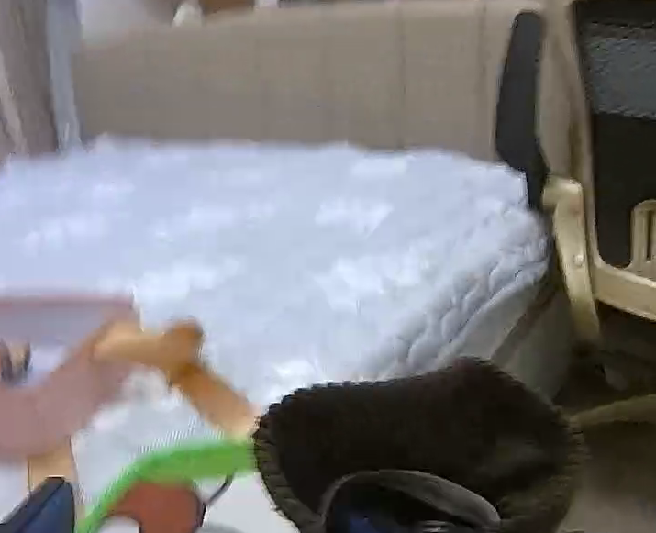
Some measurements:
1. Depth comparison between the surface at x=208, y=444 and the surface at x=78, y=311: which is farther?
The surface at x=78, y=311.
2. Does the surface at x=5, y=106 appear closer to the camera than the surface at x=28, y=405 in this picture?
No.
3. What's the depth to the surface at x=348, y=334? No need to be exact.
0.69m.
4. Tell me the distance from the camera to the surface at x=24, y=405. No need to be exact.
0.49m.
